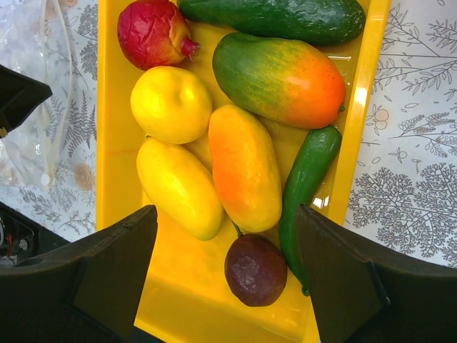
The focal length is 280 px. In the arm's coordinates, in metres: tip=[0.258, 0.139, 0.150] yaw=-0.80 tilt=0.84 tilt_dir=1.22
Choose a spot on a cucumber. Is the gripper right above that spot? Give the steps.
Cucumber: at (323, 23)
Going straight down, the gripper lands at: (275, 184)
Gap right in the image ≈ 0.031 m
Gap up in the image ≈ 0.123 m
Image right, in the arm's axes = (cos(yaw), sin(yaw)) = (cos(-0.80), sin(-0.80)) = (0.697, -0.717)
Image up, in the arm's axes = (-sin(yaw), cos(yaw)) = (0.717, 0.697)
Move = gap right × image right + gap up × image up = 0.031 × (0.697, -0.717) + 0.123 × (0.717, 0.697) = (0.110, 0.064) m
Target = tip + move = (0.258, 0.139) + (0.110, 0.064) = (0.368, 0.203) m
Distance to move = √(0.110² + 0.064²) = 0.127 m
Lined up (within 0.02 m)? 0.127 ≥ 0.02, so no
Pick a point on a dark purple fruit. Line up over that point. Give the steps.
Dark purple fruit: at (255, 267)
Going straight down, the gripper lands at: (275, 184)
Gap right in the image ≈ -0.014 m
Gap up in the image ≈ -0.074 m
Image right, in the arm's axes = (cos(yaw), sin(yaw)) = (cos(-0.80), sin(-0.80)) = (0.697, -0.717)
Image up, in the arm's axes = (-sin(yaw), cos(yaw)) = (0.717, 0.697)
Move = gap right × image right + gap up × image up = -0.014 × (0.697, -0.717) + (-0.074) × (0.717, 0.697) = (-0.063, -0.042) m
Target = tip + move = (0.258, 0.139) + (-0.063, -0.042) = (0.195, 0.097) m
Distance to move = √((-0.063)² + (-0.042)²) = 0.076 m
Lined up before moving (within 0.02 m)? 0.076 ≥ 0.02, so no
